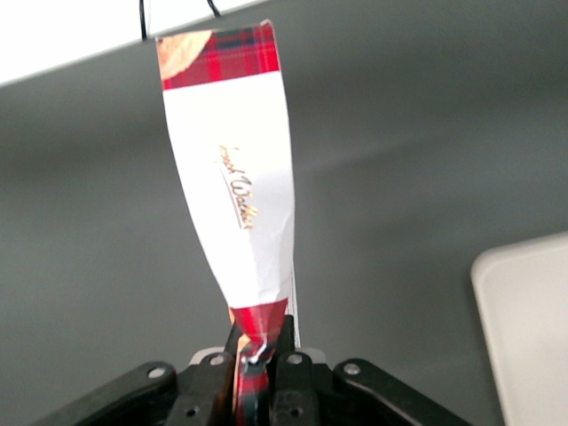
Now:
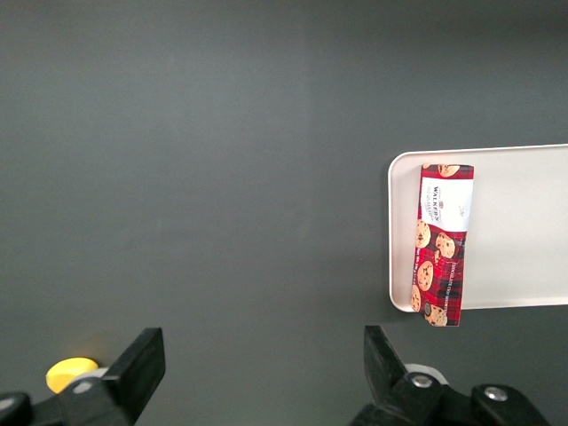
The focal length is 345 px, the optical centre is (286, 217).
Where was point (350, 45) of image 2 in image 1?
[404, 157]
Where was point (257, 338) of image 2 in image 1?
out of view
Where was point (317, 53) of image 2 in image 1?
[363, 176]
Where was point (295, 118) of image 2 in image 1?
[351, 261]
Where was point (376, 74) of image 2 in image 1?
[447, 185]
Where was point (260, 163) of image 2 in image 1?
[318, 324]
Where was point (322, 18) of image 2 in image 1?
[361, 132]
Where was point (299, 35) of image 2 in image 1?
[336, 159]
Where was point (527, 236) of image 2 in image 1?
out of view
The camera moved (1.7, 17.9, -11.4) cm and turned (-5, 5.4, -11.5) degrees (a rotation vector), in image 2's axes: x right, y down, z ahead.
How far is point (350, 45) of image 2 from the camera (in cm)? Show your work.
In image 1: (404, 157)
Lens distortion: small
Without the rotation = (404, 157) rotated by (5, -5.4, 11.5) degrees = (383, 149)
Shift in y = 149 - 45 = 104 px
Pixels from centre = 149 - 217 = -68 px
Depth = (focal length * move down - pixels from centre * move ahead) / shift = (345 * 17.9 - (-68) * (-11.4)) / 104 = (6175.5 - 775.2) / 104 = 5400.3 / 104 = 51.9 cm
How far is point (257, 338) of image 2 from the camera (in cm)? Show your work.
In image 1: out of view, so can't triangulate
Depth: about 58.4 cm
